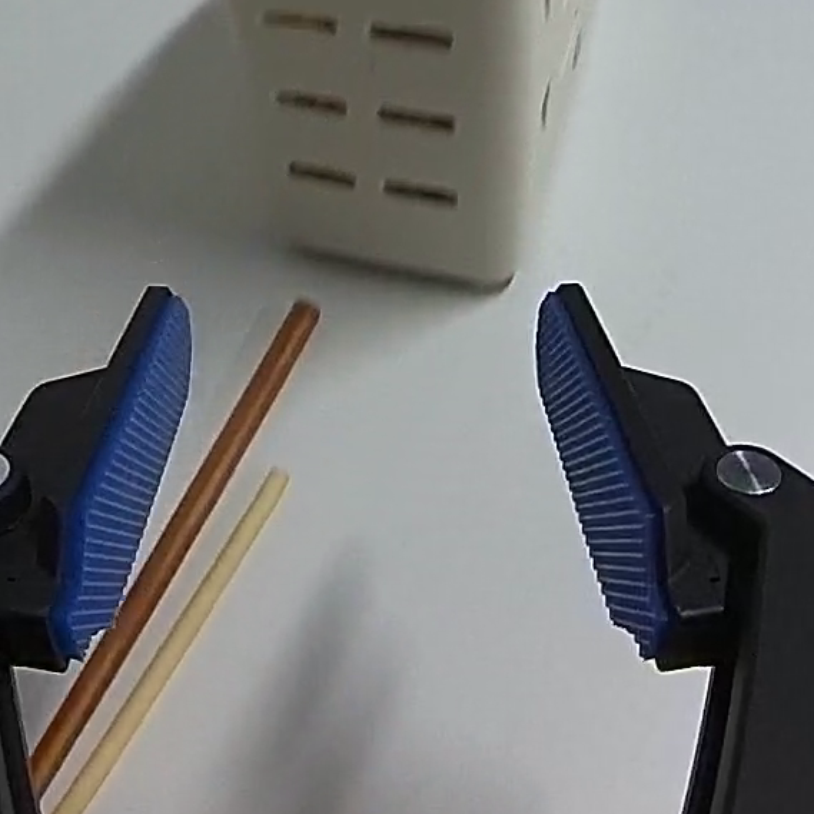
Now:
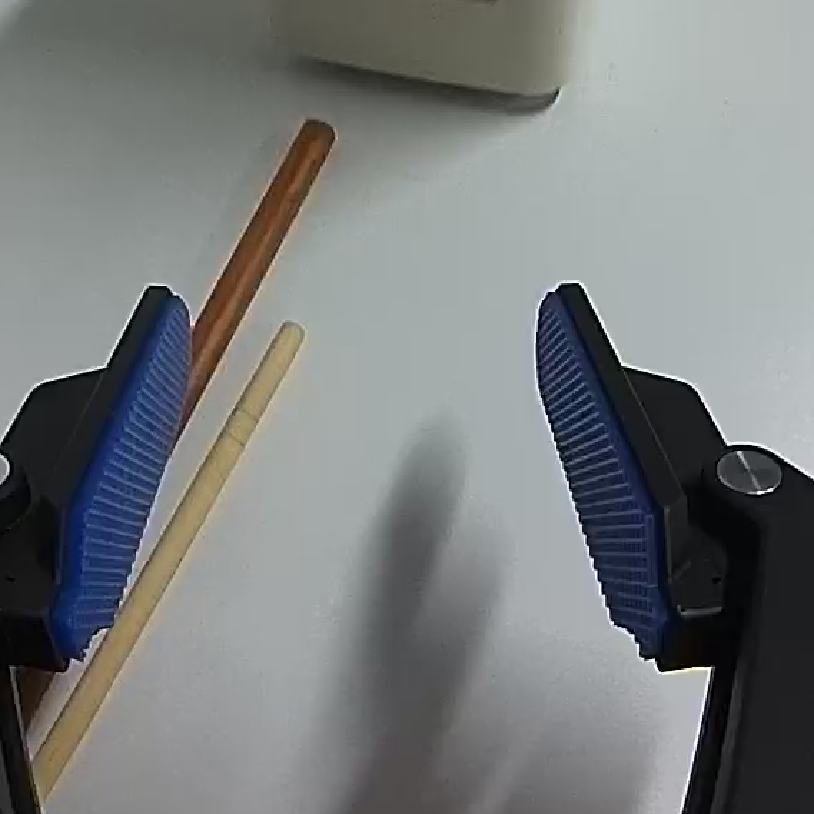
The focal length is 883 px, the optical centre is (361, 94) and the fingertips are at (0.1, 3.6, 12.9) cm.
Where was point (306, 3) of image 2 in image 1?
[297, 200]
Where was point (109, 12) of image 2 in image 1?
[128, 193]
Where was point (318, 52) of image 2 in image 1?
[307, 240]
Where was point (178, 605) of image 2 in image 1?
[175, 705]
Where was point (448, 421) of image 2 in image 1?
[418, 553]
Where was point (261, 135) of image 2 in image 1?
[257, 308]
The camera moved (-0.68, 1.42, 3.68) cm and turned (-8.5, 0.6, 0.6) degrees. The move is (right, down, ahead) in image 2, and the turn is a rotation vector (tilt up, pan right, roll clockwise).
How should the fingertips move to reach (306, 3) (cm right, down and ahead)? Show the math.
In image 1: (297, 200)
Lens distortion: small
Without the rotation = (297, 200) rotated by (8.5, -0.6, -0.6) degrees = (289, 69)
Disparity in y = 69 − 3 = 66 px
Pixels from centre = 69 − 94 = -25 px
Depth = (focal length × move down − pixels from centre × move ahead) ÷ disparity = (883 × 1.42 − (-25) × 3.68) ÷ 66 = (1253.86 − (-92)) ÷ 66 = 1345.86 ÷ 66 = 20.4 cm
Right of the camera = (x − centre x) × depth ÷ focal length = (306 − 361) × 20.4 ÷ 883 = -1.3 cm
Down from the camera = (y − centre y) × depth ÷ focal length = (3 − 94) × 20.4 ÷ 883 = -2.1 cm
From the fingertips = (right, down, depth) − fingertips = (-1.3, -2.1, 20.4) − (0.1, 3.6, 12.9) = (-1.4, -5.7, 7.5) cm
Between the fingers? no
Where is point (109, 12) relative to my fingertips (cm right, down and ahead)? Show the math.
In image 1: (128, 193)
Lens distortion: too large to triangulate
Depth ≈ 24.1 cm
Right of the camera ≈ -7.1 cm
Down from the camera ≈ -2.3 cm
From the fingertips = (right, down, depth) − fingertips = (-7.1, -2.3, 24.1) − (0.1, 3.6, 12.9) = (-7.2, -5.9, 11.2) cm
Between the fingers? no
